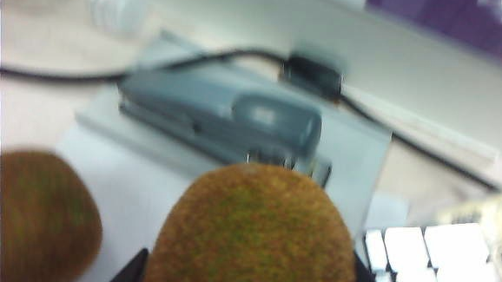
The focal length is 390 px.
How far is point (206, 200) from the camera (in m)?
0.087
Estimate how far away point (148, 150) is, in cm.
23.8
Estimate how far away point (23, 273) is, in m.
0.157
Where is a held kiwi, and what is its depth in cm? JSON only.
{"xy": [247, 239], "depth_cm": 8.1}
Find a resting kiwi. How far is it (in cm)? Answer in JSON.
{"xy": [44, 223], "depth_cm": 16.3}
